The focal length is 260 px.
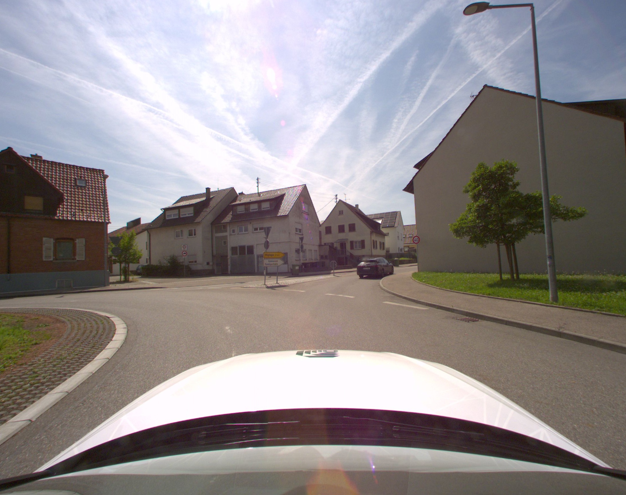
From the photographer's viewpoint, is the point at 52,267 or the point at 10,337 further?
the point at 52,267

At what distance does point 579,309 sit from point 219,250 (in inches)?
1234

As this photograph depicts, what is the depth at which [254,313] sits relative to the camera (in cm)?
719

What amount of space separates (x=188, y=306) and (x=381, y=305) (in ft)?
20.5

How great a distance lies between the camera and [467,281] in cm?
1125

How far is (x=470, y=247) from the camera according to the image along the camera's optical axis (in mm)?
16550

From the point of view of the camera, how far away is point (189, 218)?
31688mm

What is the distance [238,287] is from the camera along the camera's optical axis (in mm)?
15265

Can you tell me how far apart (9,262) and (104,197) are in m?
7.24

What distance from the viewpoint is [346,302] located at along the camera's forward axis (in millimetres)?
8885

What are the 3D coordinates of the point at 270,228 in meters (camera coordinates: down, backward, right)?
(-2.09, -28.98, -4.77)

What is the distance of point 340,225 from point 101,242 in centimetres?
2946

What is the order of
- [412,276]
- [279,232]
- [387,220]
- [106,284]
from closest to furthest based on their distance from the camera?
[412,276], [106,284], [279,232], [387,220]

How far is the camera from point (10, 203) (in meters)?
16.0

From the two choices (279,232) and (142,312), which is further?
(279,232)

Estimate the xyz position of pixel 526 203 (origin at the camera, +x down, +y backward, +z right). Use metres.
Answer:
(-1.57, -9.35, 7.76)

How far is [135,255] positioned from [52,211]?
7667 millimetres

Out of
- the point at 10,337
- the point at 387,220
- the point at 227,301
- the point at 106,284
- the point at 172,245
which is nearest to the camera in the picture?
the point at 10,337

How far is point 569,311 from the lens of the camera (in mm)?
5872

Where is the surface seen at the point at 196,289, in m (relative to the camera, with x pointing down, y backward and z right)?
(2.41, -14.76, -6.74)

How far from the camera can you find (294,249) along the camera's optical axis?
95.5ft

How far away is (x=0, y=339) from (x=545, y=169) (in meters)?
12.3

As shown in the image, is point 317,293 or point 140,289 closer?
point 317,293
